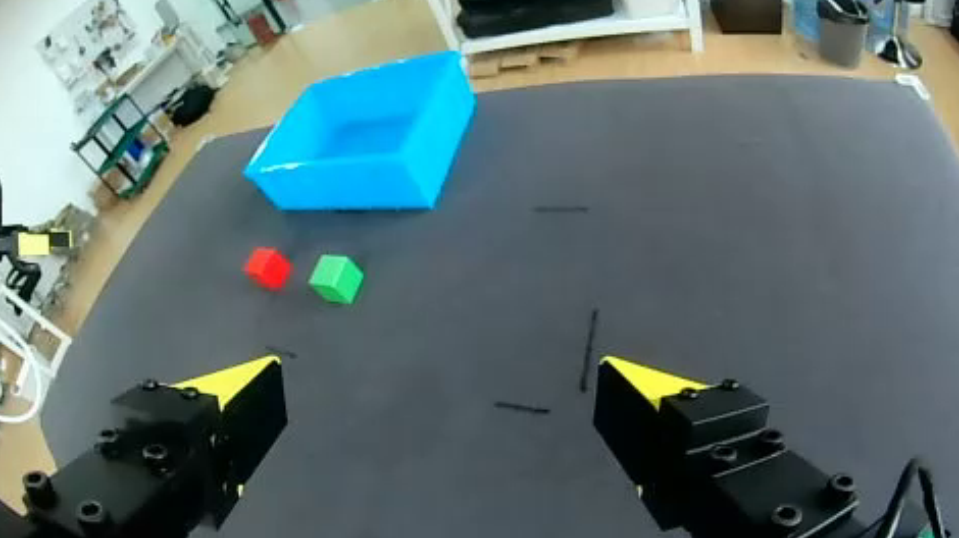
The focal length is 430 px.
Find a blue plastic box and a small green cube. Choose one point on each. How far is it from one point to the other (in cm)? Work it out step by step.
Blue plastic box: pixel (366, 139), depth ≈ 52.8 cm
Small green cube: pixel (335, 280), depth ≈ 35.0 cm
Offset in the image plane ≈ 15.0 cm
Depth offset = 52.8 - 35.0 = 17.8 cm
Distance = √(offset in the image plane² + depth offset²) = √(15.0² + 17.8²) = 23.3 cm
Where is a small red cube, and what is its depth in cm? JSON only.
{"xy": [266, 270], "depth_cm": 40.1}
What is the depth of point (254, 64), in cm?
373.9
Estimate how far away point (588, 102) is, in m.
0.42
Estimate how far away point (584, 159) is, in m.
0.37
